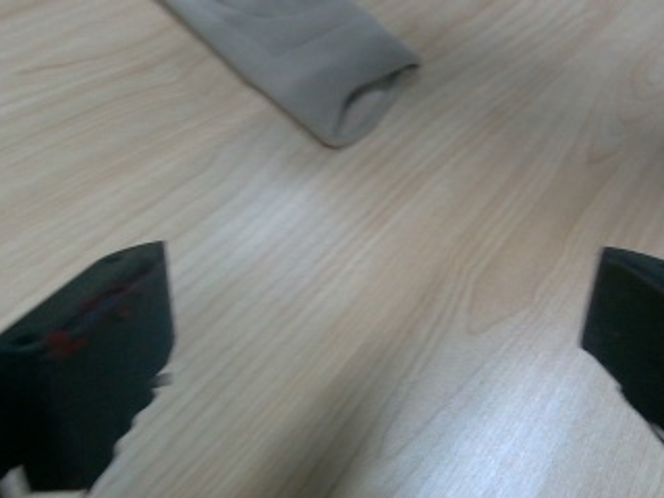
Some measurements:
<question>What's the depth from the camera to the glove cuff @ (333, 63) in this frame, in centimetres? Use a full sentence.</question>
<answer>The distance from the camera to the glove cuff @ (333, 63) is 23.1 centimetres.</answer>
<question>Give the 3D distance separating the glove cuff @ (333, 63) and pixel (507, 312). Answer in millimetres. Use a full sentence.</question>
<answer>Going straight from the glove cuff @ (333, 63) to pixel (507, 312) covers 149 millimetres.</answer>
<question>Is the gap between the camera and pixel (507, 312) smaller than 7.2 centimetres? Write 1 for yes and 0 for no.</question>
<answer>0</answer>
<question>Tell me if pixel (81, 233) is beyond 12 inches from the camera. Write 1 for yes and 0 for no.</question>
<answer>0</answer>
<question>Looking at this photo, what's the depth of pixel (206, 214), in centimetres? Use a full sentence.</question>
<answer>In this image, the depth of pixel (206, 214) is roughly 18.1 centimetres.</answer>
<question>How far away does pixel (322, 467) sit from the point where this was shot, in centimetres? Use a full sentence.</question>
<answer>The camera sees pixel (322, 467) at a depth of 14.0 centimetres.</answer>
